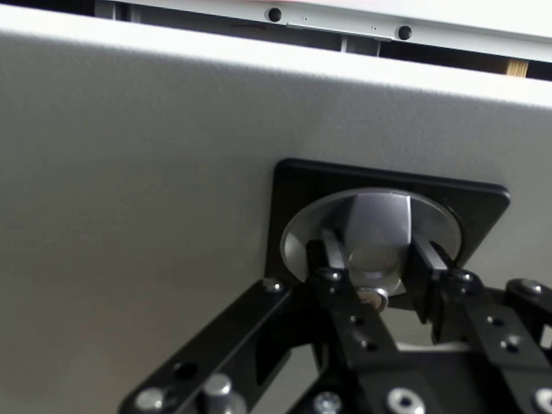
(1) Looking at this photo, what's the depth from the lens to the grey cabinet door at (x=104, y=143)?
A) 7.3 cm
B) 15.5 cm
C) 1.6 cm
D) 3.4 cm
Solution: B
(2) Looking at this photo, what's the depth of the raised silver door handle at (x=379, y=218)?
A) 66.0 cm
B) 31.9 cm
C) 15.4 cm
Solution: C
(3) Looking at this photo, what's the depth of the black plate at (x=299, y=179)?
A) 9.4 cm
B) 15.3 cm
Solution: B
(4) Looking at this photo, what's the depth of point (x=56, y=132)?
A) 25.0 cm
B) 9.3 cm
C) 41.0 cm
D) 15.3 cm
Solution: D
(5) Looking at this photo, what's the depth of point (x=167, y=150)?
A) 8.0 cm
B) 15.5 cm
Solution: B
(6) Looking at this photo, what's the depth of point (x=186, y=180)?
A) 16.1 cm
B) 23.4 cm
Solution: A
